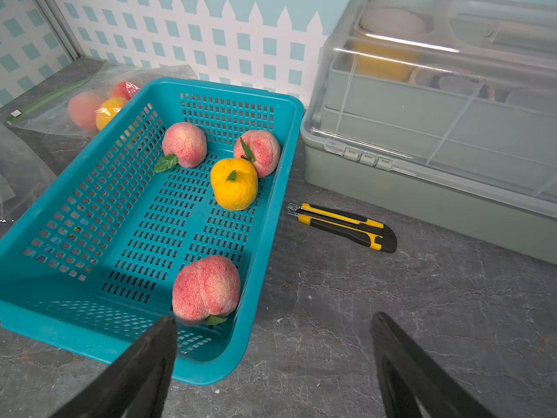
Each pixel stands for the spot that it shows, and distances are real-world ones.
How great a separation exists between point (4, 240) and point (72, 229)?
57 millimetres

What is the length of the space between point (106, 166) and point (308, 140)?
27.9 centimetres

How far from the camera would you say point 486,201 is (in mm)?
287

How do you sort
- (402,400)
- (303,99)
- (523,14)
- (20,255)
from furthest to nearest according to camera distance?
1. (303,99)
2. (523,14)
3. (20,255)
4. (402,400)

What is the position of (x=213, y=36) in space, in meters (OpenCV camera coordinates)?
(-0.148, -0.364, 0.515)

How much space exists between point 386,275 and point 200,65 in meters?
0.604

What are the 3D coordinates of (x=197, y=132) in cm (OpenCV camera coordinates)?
(-13.6, -12.0, 38.6)

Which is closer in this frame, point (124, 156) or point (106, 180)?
point (106, 180)

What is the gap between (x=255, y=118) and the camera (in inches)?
15.54

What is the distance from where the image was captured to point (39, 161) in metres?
0.405

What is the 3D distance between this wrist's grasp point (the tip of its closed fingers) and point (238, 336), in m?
0.112

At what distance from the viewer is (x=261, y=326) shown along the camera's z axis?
11.47 inches

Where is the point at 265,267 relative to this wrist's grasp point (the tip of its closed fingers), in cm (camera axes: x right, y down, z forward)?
(-1.0, 0.3, 12.6)

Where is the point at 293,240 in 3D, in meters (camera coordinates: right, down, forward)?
(0.022, 0.043, 0.353)

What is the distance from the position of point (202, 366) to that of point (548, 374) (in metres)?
0.379

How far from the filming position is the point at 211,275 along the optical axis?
0.252 meters

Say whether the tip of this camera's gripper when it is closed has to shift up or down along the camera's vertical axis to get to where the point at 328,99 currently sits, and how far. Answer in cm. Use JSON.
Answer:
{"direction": "up", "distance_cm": 17.3}

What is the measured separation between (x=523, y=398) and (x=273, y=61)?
2.044ft

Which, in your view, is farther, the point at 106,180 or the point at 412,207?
the point at 412,207

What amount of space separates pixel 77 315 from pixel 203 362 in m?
0.143

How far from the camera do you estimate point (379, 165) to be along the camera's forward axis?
289 millimetres

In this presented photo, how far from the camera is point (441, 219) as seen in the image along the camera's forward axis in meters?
0.350

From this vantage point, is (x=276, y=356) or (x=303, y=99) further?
(x=303, y=99)

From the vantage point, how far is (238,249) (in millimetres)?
341

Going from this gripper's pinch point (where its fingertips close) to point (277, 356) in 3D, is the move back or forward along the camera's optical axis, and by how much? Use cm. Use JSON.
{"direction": "forward", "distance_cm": 17.9}

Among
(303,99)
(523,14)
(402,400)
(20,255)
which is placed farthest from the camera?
(303,99)

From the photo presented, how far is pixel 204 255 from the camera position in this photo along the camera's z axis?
1.098 feet
